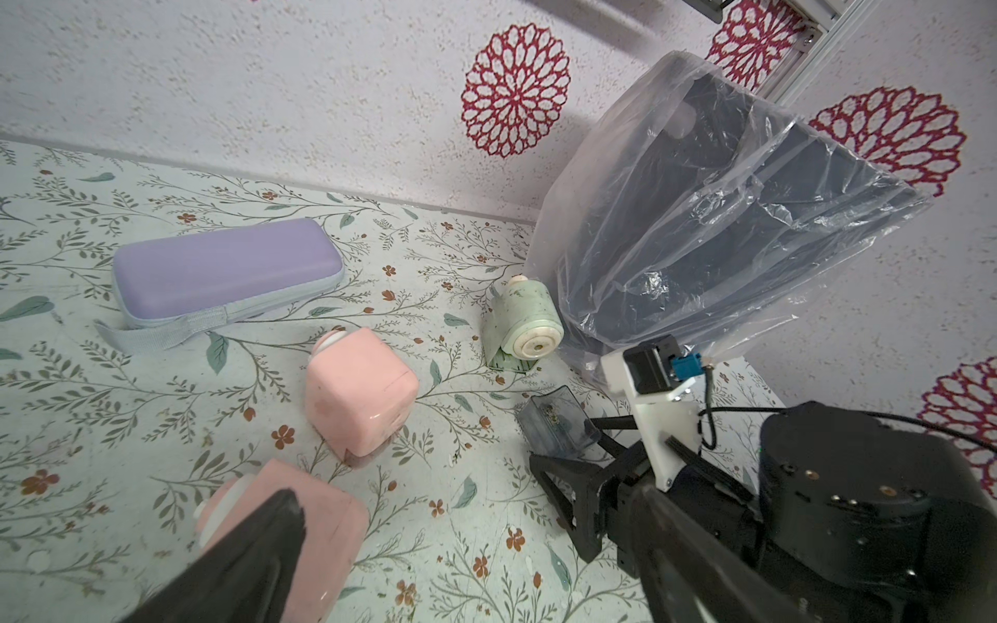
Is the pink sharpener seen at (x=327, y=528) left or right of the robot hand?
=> Left
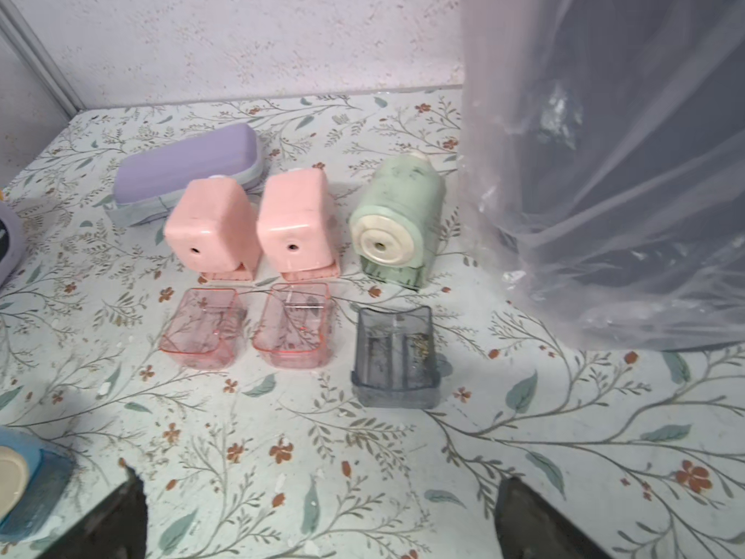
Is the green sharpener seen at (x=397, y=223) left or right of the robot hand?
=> Right
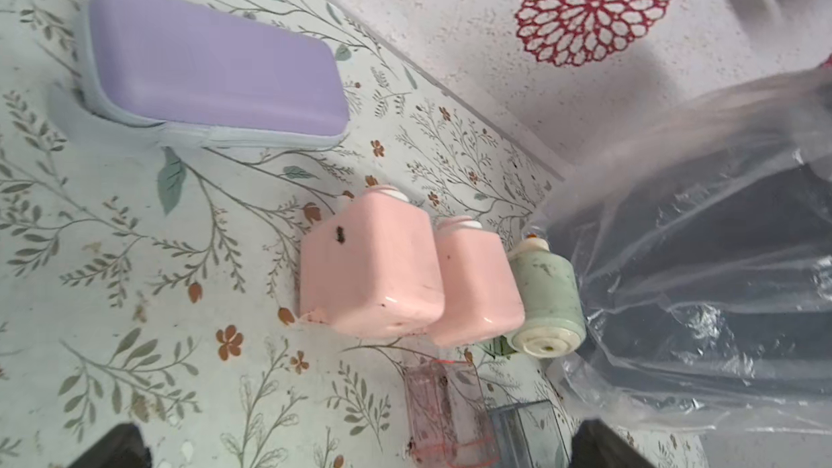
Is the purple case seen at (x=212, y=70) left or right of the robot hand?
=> Left
